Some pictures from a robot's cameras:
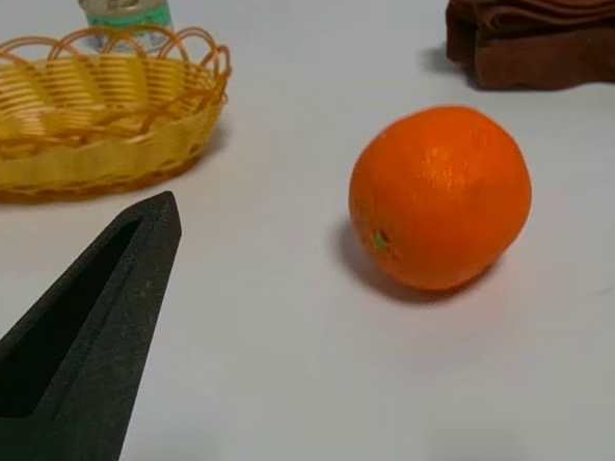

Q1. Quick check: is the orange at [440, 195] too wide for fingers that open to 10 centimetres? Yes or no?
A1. No.

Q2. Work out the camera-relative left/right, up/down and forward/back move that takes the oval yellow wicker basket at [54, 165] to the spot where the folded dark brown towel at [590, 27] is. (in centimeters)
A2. 29.8 right, 9.6 up, 8.2 forward

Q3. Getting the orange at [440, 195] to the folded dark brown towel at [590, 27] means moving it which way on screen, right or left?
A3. right

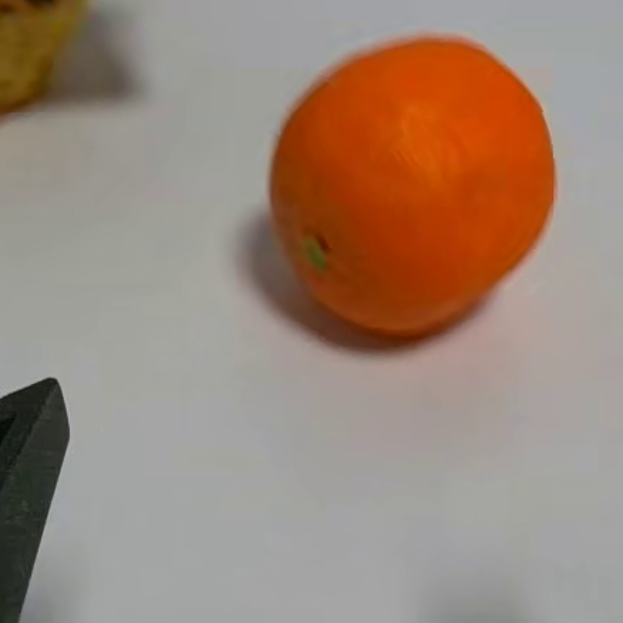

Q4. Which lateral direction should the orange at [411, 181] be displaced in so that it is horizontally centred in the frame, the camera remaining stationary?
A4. left

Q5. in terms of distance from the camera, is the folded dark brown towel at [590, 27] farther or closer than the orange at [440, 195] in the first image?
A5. farther

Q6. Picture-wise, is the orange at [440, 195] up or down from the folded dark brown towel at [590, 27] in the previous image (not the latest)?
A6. down

